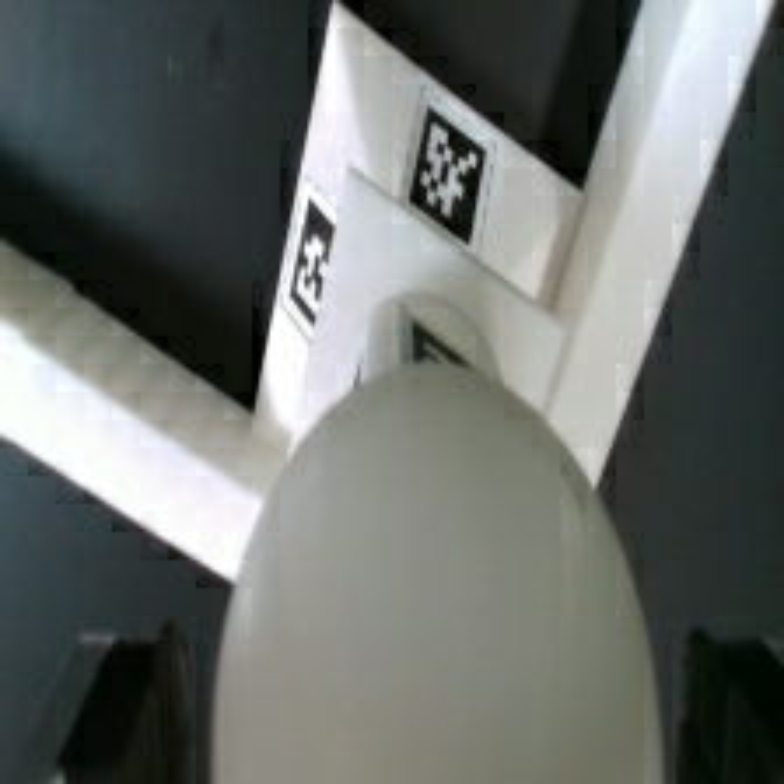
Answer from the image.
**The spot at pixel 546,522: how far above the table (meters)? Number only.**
0.128

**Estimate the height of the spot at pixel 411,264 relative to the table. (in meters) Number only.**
0.064

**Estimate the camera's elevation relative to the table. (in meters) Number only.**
0.188

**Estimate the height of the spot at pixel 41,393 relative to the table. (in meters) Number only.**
0.030

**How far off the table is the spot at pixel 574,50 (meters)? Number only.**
0.000

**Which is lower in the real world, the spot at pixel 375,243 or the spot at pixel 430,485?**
spot at pixel 375,243

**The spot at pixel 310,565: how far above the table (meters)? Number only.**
0.128

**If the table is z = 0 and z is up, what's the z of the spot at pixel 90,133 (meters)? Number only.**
0.000

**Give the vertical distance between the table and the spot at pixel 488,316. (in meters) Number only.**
0.064

